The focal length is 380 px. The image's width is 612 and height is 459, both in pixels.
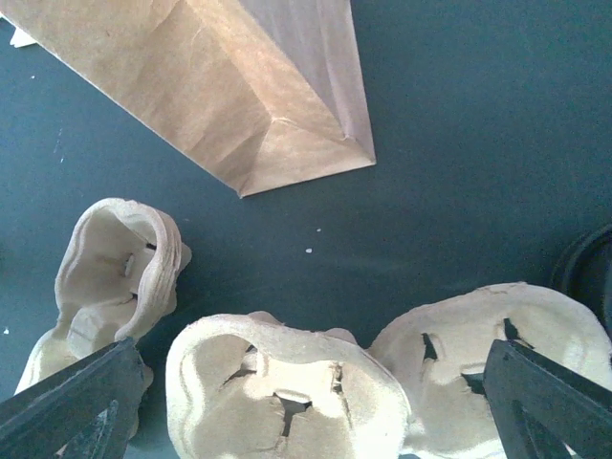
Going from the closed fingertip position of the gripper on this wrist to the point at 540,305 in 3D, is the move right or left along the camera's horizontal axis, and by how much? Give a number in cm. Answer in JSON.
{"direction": "right", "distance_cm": 10.7}

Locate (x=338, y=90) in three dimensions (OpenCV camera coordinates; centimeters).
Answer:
(2.3, -8.8, 23.5)

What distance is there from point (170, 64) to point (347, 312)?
19.1 cm

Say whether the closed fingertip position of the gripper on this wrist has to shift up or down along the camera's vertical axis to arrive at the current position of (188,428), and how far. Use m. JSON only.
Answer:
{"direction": "down", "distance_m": 0.060}

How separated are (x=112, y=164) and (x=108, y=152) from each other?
0.018 m

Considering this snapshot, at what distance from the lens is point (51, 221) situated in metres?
0.418

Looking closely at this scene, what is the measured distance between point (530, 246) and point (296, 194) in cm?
16.7

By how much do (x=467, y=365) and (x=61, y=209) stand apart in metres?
0.429

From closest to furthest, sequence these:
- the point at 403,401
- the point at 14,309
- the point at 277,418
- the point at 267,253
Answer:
the point at 403,401 < the point at 277,418 < the point at 267,253 < the point at 14,309

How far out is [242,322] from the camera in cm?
14.7

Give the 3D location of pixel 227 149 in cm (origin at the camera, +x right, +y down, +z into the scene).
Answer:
(-5.2, -5.6, 26.0)

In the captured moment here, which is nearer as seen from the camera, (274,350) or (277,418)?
(274,350)

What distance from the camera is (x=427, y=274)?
0.252 metres

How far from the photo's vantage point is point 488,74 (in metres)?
0.262

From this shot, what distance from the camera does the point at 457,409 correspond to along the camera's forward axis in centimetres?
20.5

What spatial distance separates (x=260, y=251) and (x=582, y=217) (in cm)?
22.1

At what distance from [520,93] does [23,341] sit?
51.6cm

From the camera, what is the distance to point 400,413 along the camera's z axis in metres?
0.146

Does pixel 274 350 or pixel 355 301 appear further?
pixel 355 301

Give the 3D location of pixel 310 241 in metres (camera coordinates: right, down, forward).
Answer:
(0.006, 0.008, 0.290)

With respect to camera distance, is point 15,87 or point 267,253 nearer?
point 267,253

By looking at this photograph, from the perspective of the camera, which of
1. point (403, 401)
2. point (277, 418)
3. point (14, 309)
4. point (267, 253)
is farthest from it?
point (14, 309)

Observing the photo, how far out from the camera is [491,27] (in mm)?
268

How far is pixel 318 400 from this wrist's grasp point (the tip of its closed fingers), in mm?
122

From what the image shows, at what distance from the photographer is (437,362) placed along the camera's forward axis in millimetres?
217

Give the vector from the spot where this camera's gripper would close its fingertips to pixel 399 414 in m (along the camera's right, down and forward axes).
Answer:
(0.036, 0.039, 0.051)

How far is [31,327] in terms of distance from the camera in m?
0.397
